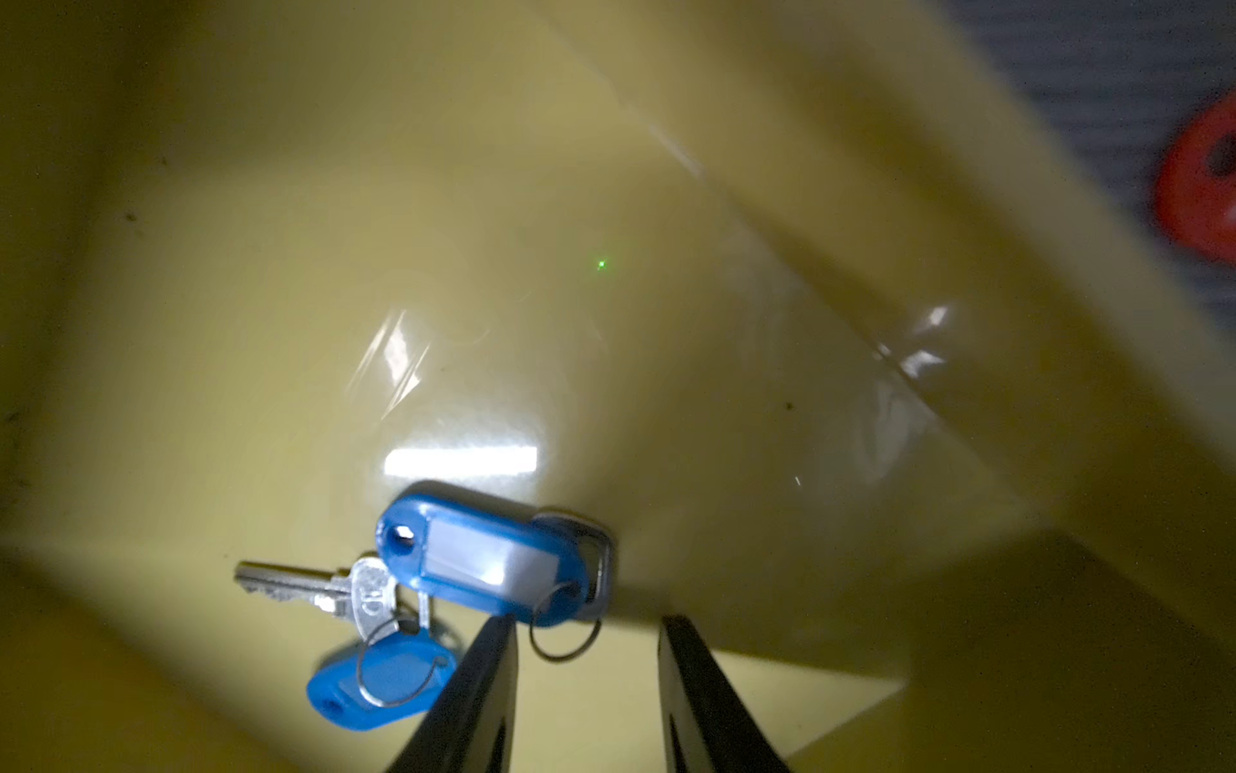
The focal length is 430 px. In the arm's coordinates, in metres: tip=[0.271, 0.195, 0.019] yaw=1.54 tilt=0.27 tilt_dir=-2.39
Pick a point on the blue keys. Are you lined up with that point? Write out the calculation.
Blue keys: at (482, 558)
Where the gripper would land: (605, 619)
Error right in the picture: about -0.027 m
Error up in the picture: about 0.014 m
Picture right, in the arm's axes = (cos(yaw), sin(yaw)) = (cos(1.54), sin(1.54)) = (0.031, 1.000)
Picture up, in the arm's axes = (-sin(yaw), cos(yaw)) = (-1.000, 0.031)
Move = error right * picture right + error up * picture up = -0.027 * (0.031, 1.000) + 0.014 * (-1.000, 0.031) = (-0.015, -0.027) m
New position = tip + move = (0.271, 0.195) + (-0.015, -0.027) = (0.256, 0.168) m
Distance to move = sqrt((-0.015)^2 + (-0.027)^2) = 0.031 m
Lined up (within 0.02 m)? 0.031 >= 0.02, so no
